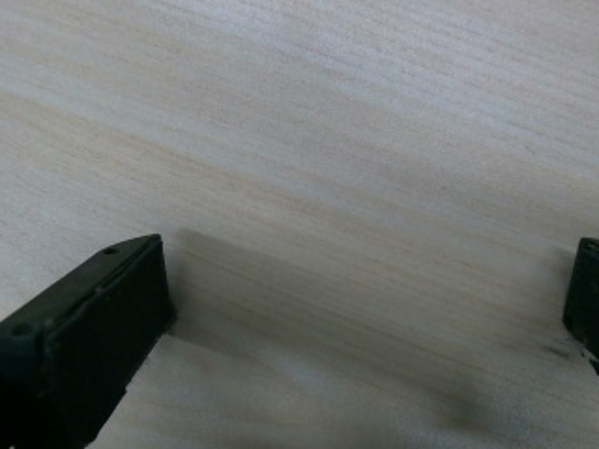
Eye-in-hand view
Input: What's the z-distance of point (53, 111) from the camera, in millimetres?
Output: The depth is 102 millimetres.
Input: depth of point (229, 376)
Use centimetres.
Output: The camera is 10.1 centimetres from point (229, 376).
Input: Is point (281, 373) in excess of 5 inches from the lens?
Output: No.
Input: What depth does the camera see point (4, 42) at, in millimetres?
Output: I'd estimate 102 millimetres.
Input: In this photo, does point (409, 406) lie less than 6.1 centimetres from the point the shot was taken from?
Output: No.
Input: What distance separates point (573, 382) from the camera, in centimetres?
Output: Point (573, 382) sits about 9.3 centimetres away.
